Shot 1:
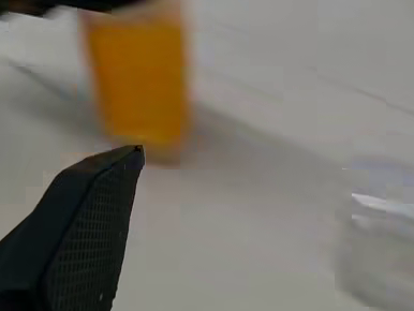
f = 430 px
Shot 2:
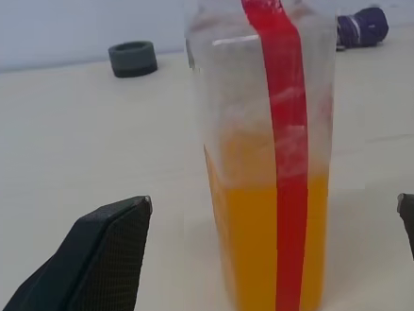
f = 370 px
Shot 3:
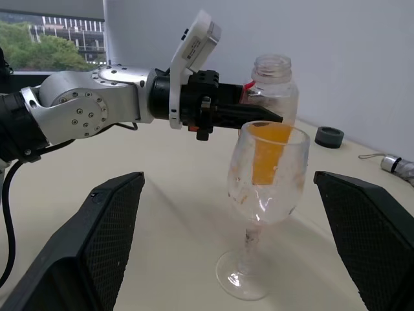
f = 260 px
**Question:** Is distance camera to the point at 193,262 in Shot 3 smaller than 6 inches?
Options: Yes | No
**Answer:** No

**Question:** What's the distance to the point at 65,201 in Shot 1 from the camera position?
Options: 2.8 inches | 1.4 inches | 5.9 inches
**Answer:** 2.8 inches

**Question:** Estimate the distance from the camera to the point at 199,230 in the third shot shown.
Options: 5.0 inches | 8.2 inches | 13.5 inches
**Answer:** 13.5 inches

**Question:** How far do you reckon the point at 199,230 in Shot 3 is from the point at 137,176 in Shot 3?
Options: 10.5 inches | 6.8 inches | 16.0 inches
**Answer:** 10.5 inches

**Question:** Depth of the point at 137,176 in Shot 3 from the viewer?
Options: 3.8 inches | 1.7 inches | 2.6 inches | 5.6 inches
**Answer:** 3.8 inches

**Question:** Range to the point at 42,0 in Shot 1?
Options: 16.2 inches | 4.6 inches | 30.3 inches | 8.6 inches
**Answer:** 8.6 inches

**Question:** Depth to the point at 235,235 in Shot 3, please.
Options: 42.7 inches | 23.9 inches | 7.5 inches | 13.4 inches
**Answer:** 13.4 inches

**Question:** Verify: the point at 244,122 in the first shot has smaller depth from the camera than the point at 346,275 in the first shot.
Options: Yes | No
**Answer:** No

